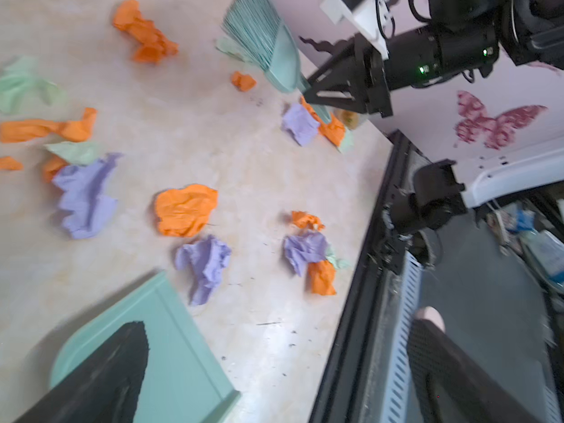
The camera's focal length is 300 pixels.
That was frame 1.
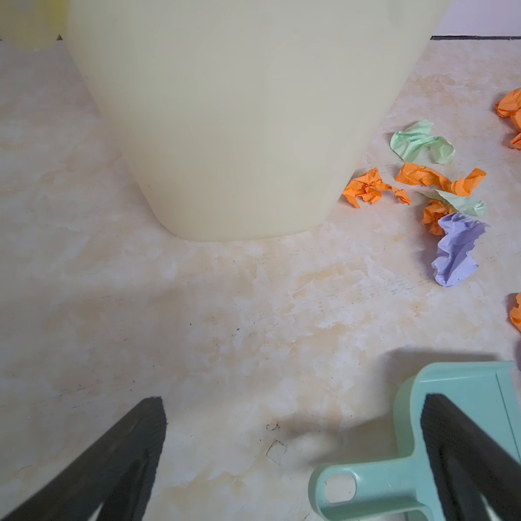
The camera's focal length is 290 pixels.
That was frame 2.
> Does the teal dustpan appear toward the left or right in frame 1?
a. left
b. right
a
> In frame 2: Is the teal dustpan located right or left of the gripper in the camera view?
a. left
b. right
b
